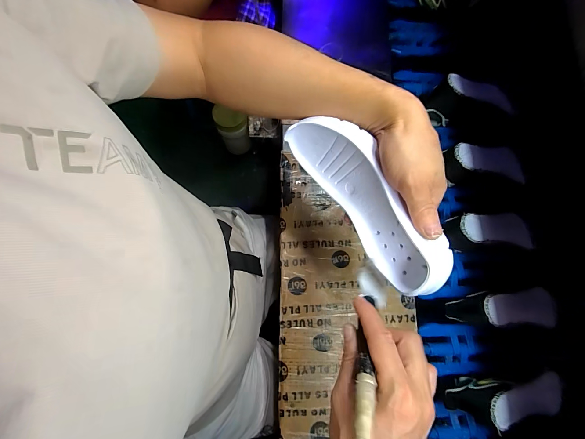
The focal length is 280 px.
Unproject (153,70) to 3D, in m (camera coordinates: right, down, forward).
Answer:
(-0.129, -0.138, 0.264)

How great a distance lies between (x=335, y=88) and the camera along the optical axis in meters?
0.277

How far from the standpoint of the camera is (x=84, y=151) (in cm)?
18.2

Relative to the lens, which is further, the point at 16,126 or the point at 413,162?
the point at 413,162

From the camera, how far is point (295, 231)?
0.537 m

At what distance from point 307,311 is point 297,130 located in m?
0.322

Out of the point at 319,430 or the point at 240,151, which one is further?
the point at 240,151

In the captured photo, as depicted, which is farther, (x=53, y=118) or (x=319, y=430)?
(x=319, y=430)

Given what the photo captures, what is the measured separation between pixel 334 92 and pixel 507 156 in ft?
1.640

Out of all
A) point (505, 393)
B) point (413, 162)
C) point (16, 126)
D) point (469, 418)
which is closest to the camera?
point (16, 126)

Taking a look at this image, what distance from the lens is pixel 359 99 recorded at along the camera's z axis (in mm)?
270

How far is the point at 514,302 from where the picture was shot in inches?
19.38

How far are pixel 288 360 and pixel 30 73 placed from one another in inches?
19.12

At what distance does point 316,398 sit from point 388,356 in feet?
1.060

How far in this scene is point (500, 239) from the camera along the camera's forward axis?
0.531 m

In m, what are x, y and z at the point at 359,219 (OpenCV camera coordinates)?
(0.080, 0.000, 0.342)

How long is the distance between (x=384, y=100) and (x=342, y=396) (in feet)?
0.844

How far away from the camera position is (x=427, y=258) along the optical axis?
0.926 feet

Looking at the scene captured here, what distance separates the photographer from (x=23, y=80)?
16.7 cm

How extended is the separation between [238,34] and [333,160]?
165 millimetres

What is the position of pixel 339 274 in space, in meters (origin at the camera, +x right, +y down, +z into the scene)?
(0.086, 0.101, 0.523)

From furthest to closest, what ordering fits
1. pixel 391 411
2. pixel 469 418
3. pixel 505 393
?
pixel 469 418, pixel 505 393, pixel 391 411

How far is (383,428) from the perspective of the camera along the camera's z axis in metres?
0.200
